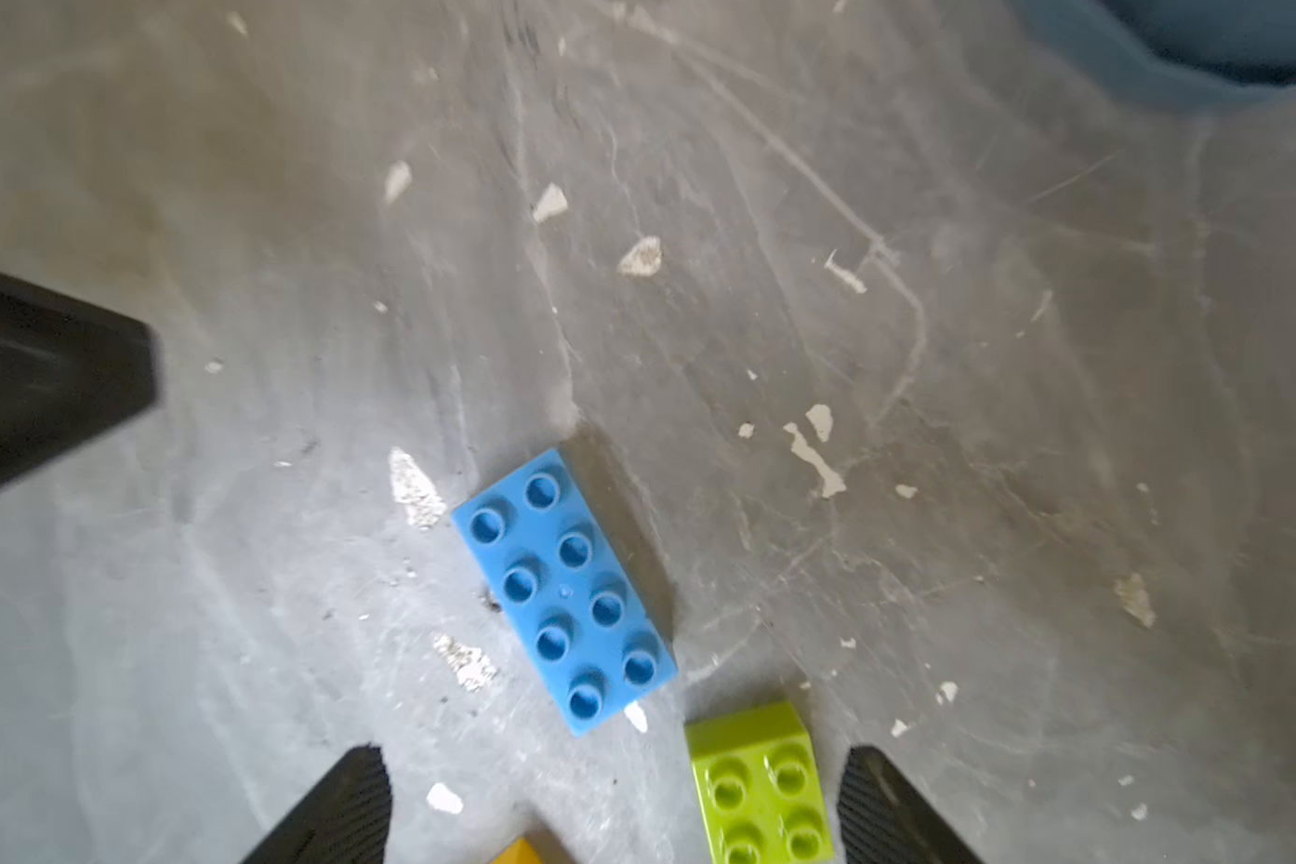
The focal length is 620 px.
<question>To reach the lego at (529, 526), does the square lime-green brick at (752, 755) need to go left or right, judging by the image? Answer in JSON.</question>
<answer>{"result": "left"}</answer>
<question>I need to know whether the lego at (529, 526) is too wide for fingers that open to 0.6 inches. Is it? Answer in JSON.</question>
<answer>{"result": true}</answer>
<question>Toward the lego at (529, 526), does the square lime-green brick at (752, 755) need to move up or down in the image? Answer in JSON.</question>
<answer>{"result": "up"}</answer>
